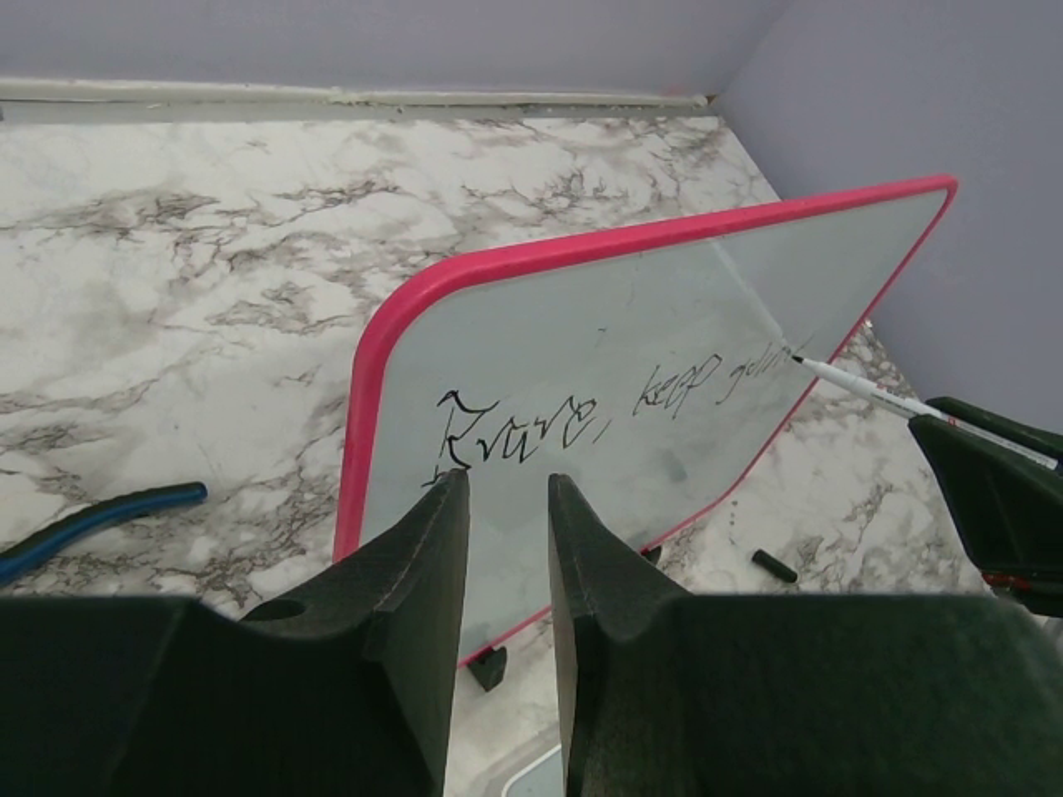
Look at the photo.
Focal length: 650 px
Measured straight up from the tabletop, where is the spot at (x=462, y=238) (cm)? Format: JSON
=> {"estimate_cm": 0.0}
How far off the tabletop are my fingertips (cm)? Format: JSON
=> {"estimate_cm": 26.0}
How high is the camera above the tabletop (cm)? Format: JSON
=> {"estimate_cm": 38.7}
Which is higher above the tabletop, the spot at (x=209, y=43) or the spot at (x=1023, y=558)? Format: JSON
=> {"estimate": "spot at (x=1023, y=558)"}
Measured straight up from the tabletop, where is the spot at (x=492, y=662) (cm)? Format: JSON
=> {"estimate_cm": 1.9}
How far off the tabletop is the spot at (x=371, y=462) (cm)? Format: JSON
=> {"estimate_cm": 22.9}
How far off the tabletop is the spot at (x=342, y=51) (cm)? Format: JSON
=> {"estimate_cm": 3.3}
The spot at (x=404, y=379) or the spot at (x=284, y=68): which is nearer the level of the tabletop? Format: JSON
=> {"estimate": "spot at (x=284, y=68)"}
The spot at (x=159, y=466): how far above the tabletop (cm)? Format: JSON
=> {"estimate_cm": 0.0}
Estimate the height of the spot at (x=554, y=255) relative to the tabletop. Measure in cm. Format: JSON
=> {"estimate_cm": 28.2}
